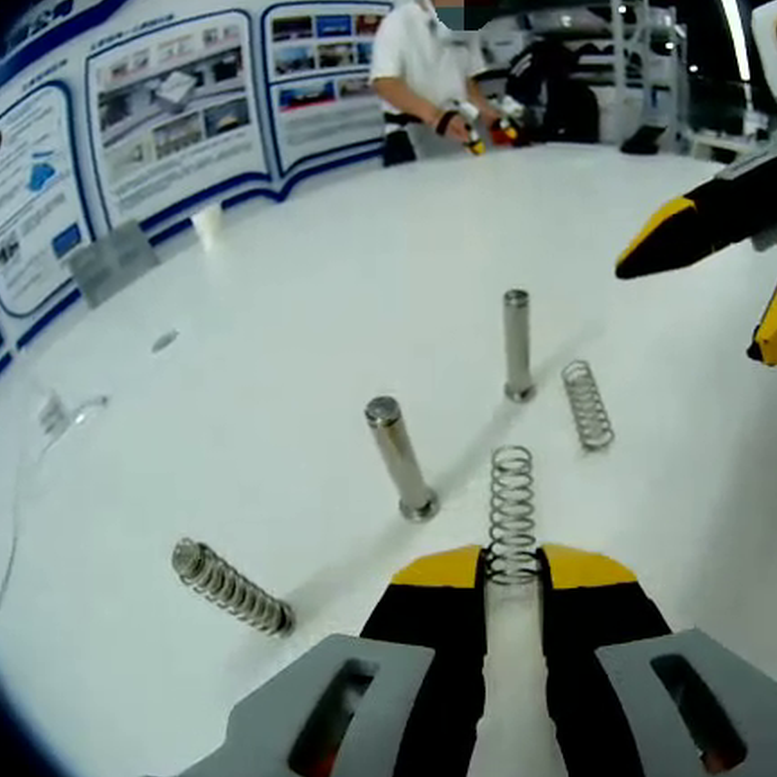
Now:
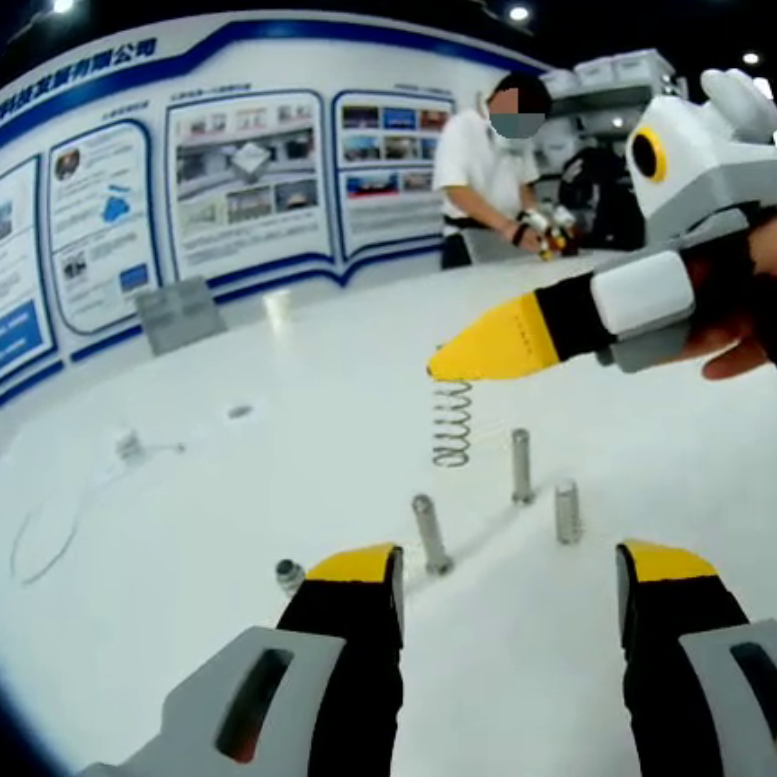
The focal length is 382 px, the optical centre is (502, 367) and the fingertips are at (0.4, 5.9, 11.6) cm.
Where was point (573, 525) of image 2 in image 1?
[599, 423]
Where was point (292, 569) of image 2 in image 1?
[190, 552]
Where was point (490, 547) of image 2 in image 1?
[484, 468]
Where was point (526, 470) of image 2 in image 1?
[524, 349]
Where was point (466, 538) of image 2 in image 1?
[451, 458]
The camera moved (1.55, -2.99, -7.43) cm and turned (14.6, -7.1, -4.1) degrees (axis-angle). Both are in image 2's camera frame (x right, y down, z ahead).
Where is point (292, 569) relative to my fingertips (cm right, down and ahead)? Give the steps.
Match in image 1: (190, 552)
Lens distortion: too large to triangulate
Depth by eye ~ 14.2 cm
Right of the camera ~ -9.9 cm
Down from the camera ~ 9.6 cm
Offset = (right, down, depth) - fingertips = (-9.9, 9.6, 14.2) - (0.4, 5.9, 11.6) = (-10.3, 3.7, 2.6) cm
Would closing now pinch that exact spot? no
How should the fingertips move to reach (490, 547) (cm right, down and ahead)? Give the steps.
Match in image 1: (484, 468)
Lens distortion: too large to triangulate
Depth by eye ~ 22.6 cm
Right of the camera ~ -0.8 cm
Down from the camera ~ 11.6 cm
Offset = (right, down, depth) - fingertips = (-0.8, 11.6, 22.6) - (0.4, 5.9, 11.6) = (-1.2, 5.7, 11.0) cm
Would closing now pinch that exact spot? no
